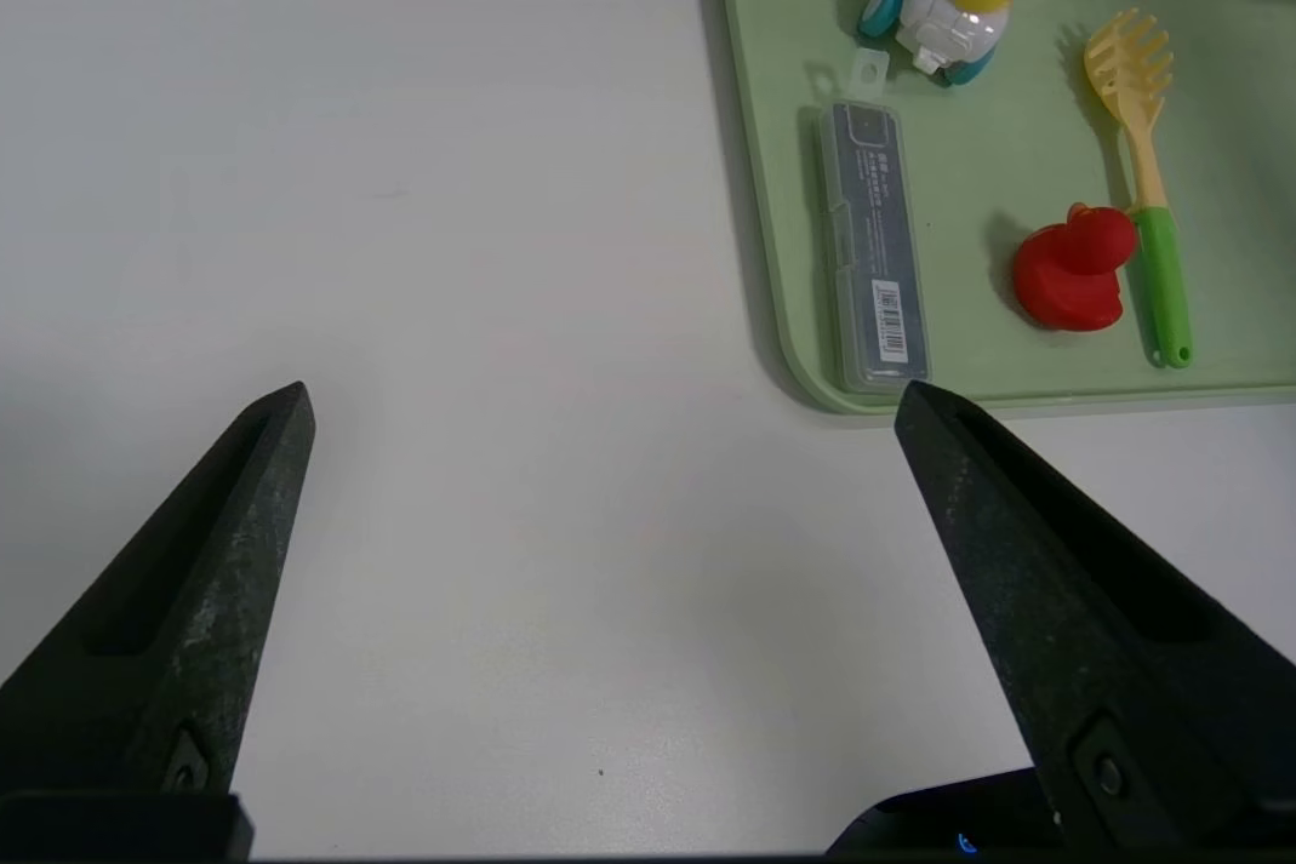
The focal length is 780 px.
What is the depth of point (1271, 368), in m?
0.38
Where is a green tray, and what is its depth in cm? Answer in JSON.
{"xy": [1014, 137], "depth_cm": 36.6}
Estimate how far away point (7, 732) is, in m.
0.07
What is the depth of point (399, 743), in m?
0.25
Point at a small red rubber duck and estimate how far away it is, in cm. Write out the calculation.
Location: (1067, 262)
Opposite edges: (1059, 328), (1084, 206)
Apparent size = √((1084 − 1059)² + (328 − 206)²) = 125 px
True size ≈ 5.1 cm
Depth = focal length × true size ÷ apparent size = 780 × 5.1 ÷ 125 = 31.8 cm
